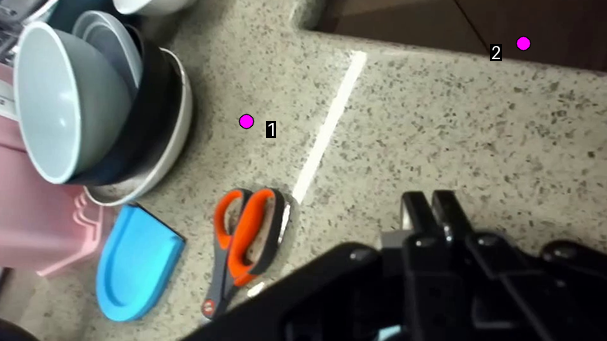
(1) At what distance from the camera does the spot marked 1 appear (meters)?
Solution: 0.444 m
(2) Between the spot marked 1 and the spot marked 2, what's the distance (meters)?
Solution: 0.641 m
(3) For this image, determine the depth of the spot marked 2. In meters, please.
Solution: 0.842 m
